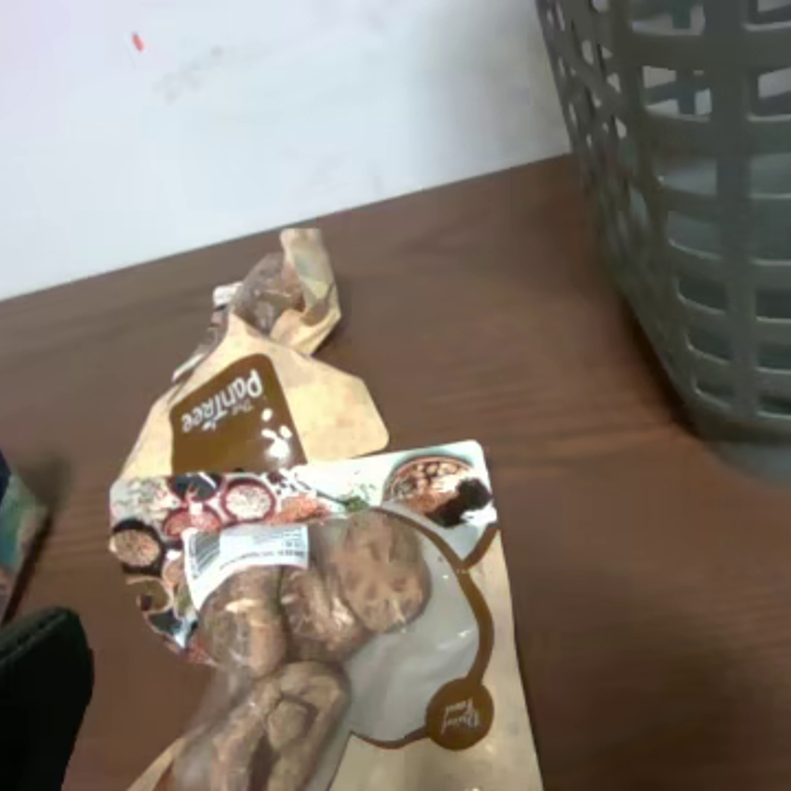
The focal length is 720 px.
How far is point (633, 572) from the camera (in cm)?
27.8
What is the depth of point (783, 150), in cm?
17.8
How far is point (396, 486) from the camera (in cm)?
30.7
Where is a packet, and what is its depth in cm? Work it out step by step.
Location: (317, 570)
Edges: (167, 643), (510, 614)
Apparent size = sqrt((510 - 167)^2 + (643 - 614)^2) = 344 px
True size ≈ 12.8 cm
Distance from the camera = focal length * true size / apparent size = 720 * 12.8 / 344 = 26.8 cm
